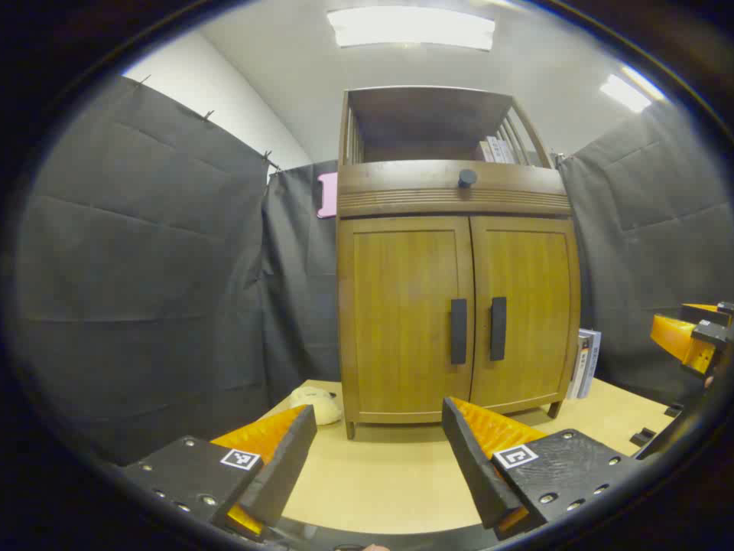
Query: If I'm looking through this camera, how far away is the round knob located at (467, 177)? Report lengths in centimeters. Reply in plain English.
Result: The round knob located at (467, 177) has a depth from the camera of 47.4 cm.
Query: Compute the depth of the shoe cabinet located at (455, 306) in camera coordinates. Report lengths in centimeters. Reply in plain English.
Result: The camera's distance to the shoe cabinet located at (455, 306) comes out to 46.2 cm.
Query: Need depth of point (317, 247) from the camera. Report lengths in centimeters. Reply in plain English.
Result: Point (317, 247) appears at a camera distance of 132.8 cm.
Query: Is point (366, 258) nearer the camera than point (387, 122), or is it the reverse? Reply in plain English.
Result: Comparing point (366, 258) with point (387, 122), the nearer to the camera is point (366, 258).
Query: From where the camera stands, is point (256, 288) or point (448, 164) closer? Reply in plain English.
Result: Of point (448, 164) and point (256, 288), the one nearer the lens is point (448, 164).
